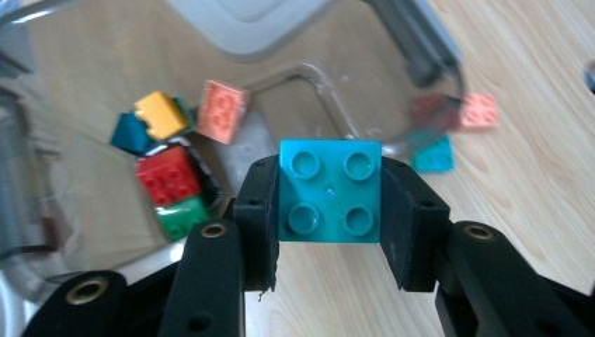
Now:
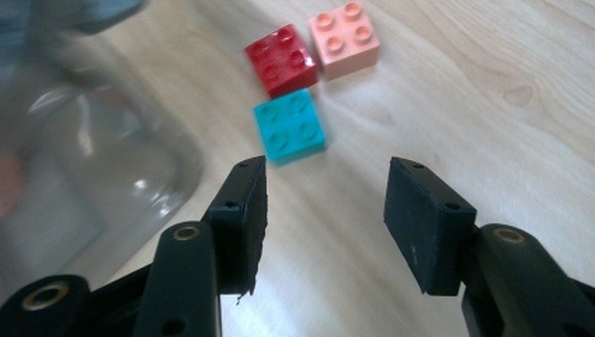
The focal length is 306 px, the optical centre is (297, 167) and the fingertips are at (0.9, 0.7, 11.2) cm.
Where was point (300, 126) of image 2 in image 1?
[443, 155]
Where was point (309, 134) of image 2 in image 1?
[445, 161]
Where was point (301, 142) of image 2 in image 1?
[441, 164]
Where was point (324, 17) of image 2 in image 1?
[472, 97]
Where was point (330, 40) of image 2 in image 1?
[471, 112]
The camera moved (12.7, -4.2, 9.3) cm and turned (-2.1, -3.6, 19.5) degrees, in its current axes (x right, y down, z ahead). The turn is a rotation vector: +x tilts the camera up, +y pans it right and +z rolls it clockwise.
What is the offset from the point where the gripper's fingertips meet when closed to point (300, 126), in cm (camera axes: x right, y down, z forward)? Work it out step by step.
In image 1: (443, 155)
Lens distortion: small
With the camera's turn undone = (443, 155) rotated by (2.1, 3.6, -19.5) degrees = (453, 90)
Shift in x = 453 - 300 = 153 px
Pixels from centre = 453 - 297 = 156 px
Depth = (focal length × move right - pixels from centre × move ahead) / shift = (306 × 12.7 - 156 × 9.3) / 153 = (3886.2 - 1450.8) / 153 = 2435.4 / 153 = 15.9 cm
Right of the camera = (x - centre x) × depth / focal length = (300 - 297) × 15.9 / 306 = 0.2 cm
Down from the camera = (y - centre y) × depth / focal length = (126 - 167) × 15.9 / 306 = -2.1 cm
Offset = (right, down, depth) - fingertips = (0.2, -2.1, 15.9) - (0.9, 0.7, 11.2) = (-0.7, -2.8, 4.7) cm
Is that point where the fingertips would close? no
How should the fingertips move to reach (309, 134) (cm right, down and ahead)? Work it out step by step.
In image 1: (445, 161)
Lens distortion: small
With the camera's turn undone = (445, 161) rotated by (2.1, 3.6, -19.5) degrees = (457, 95)
Shift in x = 457 - 309 = 148 px
Pixels from centre = 457 - 297 = 160 px
Depth = (focal length × move right - pixels from centre × move ahead) / shift = (306 × 12.7 - 160 × 9.3) / 148 = (3886.2 - 1488) / 148 = 2398.2 / 148 = 16.2 cm
Right of the camera = (x - centre x) × depth / focal length = (309 - 297) × 16.2 / 306 = 0.6 cm
Down from the camera = (y - centre y) × depth / focal length = (134 - 167) × 16.2 / 306 = -1.7 cm
Offset = (right, down, depth) - fingertips = (0.6, -1.7, 16.2) - (0.9, 0.7, 11.2) = (-0.3, -2.4, 5.0) cm
Is that point where the fingertips would close? no
